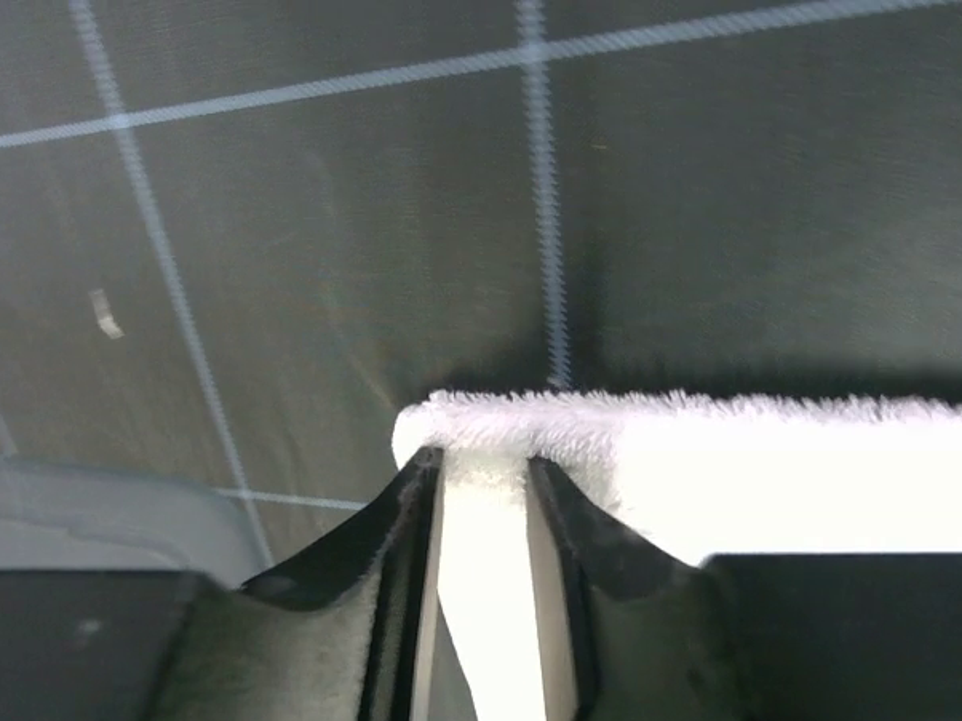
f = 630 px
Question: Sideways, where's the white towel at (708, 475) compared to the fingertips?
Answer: It comes to 0.048 meters to the right.

